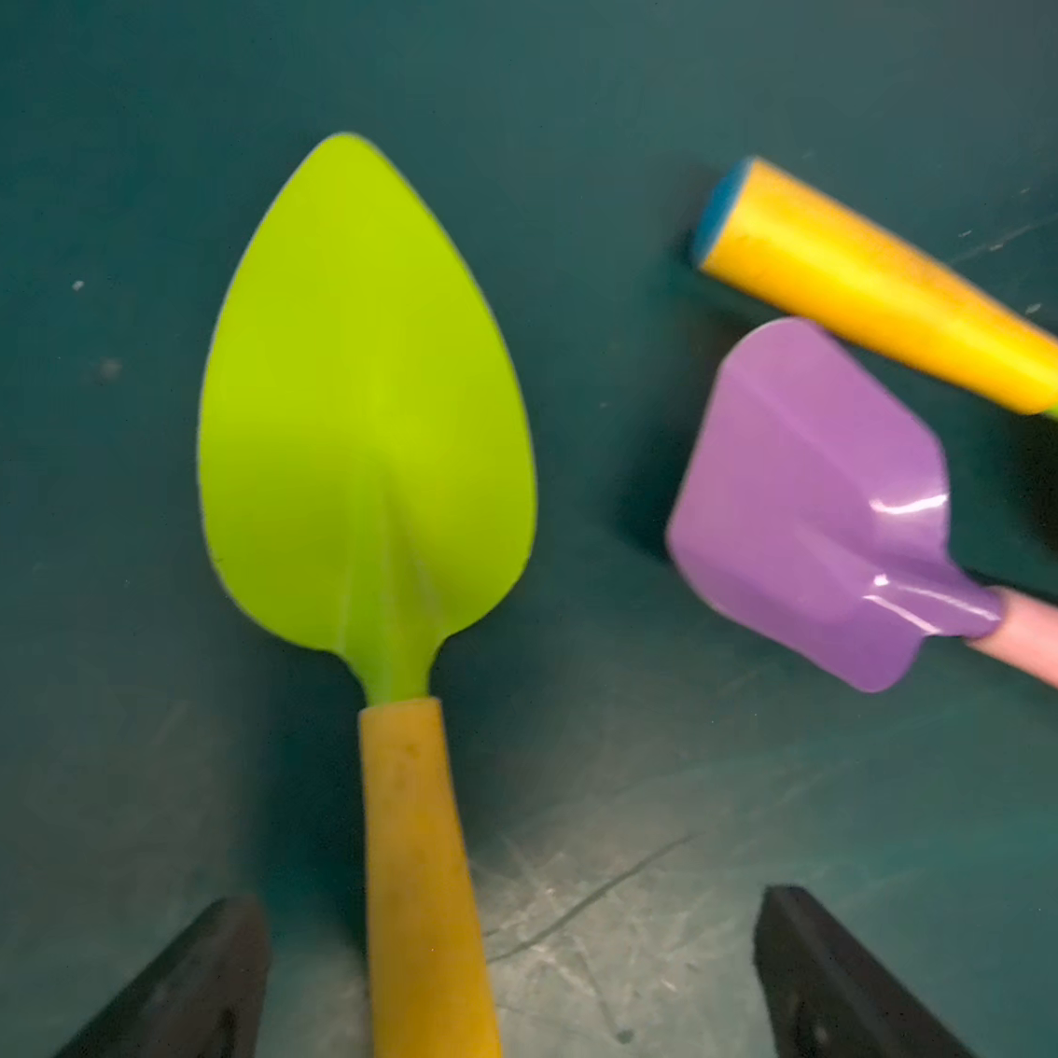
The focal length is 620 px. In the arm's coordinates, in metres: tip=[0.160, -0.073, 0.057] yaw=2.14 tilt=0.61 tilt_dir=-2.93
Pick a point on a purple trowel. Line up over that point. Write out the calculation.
Purple trowel: pixel (808, 527)
Going straight down, the gripper lands at: (462, 805)
Error right in the picture ~ 0.083 m
Error up in the picture ~ 0.060 m
Picture right, in the arm's axes = (cos(yaw), sin(yaw)) = (cos(2.14), sin(2.14)) = (-0.539, 0.842)
Picture up, in the arm's axes = (-sin(yaw), cos(yaw)) = (-0.842, -0.539)
Move = error right * picture right + error up * picture up = 0.083 * (-0.539, 0.842) + 0.060 * (-0.842, -0.539) = (-0.095, 0.038) m
Target = tip + move = (0.160, -0.073) + (-0.095, 0.038) = (0.065, -0.035) m
Length of the move = sqrt((-0.095)**2 + 0.038**2) = 0.102 m
Lined up before moving (within 0.02 m)? 0.102 >= 0.02, so no
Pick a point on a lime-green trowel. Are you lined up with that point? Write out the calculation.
Lime-green trowel: pixel (360, 441)
Going straight down, the gripper lands at: (462, 805)
Error right in the picture ~ -0.024 m
Error up in the picture ~ 0.074 m
Picture right, in the arm's axes = (cos(yaw), sin(yaw)) = (cos(2.14), sin(2.14)) = (-0.539, 0.842)
Picture up, in the arm's axes = (-sin(yaw), cos(yaw)) = (-0.842, -0.539)
Move = error right * picture right + error up * picture up = -0.024 * (-0.539, 0.842) + 0.074 * (-0.842, -0.539) = (-0.049, -0.060) m
Target = tip + move = (0.160, -0.073) + (-0.049, -0.060) = (0.111, -0.133) m
Length of the move = sqrt((-0.049)**2 + (-0.060)**2) = 0.077 m
Lined up (within 0.02 m)? 0.077 >= 0.02, so no
